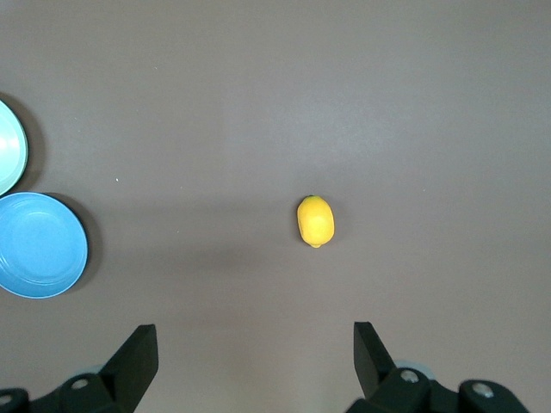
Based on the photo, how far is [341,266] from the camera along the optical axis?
626 millimetres

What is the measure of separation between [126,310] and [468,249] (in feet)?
2.175

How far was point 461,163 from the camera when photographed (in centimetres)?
59.6

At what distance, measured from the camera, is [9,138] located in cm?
58.7

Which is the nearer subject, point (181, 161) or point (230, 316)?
point (181, 161)

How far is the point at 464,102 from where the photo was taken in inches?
22.87

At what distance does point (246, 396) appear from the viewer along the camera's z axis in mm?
667

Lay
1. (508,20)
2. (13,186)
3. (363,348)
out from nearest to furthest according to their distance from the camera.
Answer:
(363,348), (508,20), (13,186)

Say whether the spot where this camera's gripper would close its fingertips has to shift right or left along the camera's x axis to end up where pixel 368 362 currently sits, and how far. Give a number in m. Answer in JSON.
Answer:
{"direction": "right", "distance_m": 0.045}

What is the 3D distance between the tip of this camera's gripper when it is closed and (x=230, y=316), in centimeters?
50.8

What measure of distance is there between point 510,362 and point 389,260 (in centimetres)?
32.6

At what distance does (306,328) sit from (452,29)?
1.954 feet

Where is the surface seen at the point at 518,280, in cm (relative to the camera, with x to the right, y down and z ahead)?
(45.8, 13.7, 62.7)

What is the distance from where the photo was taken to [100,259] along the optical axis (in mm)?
628

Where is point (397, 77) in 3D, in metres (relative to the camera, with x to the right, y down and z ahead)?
(0.208, -0.228, 0.576)

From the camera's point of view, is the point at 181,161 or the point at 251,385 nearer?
the point at 181,161

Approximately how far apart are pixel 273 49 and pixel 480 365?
28.30 inches

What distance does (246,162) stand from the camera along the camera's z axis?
59.9 centimetres

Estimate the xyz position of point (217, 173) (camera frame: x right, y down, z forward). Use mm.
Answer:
(-109, -62, 603)

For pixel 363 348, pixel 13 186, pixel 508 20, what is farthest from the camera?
pixel 13 186

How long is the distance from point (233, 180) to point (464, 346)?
552mm

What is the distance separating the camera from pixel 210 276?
631 mm

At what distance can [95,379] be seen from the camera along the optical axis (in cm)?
10.7

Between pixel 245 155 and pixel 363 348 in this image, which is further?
pixel 245 155

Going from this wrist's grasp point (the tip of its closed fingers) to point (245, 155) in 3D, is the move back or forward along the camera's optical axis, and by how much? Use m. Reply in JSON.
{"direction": "forward", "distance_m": 0.434}

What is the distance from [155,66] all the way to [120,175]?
0.204 metres

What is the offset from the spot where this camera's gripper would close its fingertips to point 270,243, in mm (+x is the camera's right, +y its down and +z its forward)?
(-2, 7, 457)
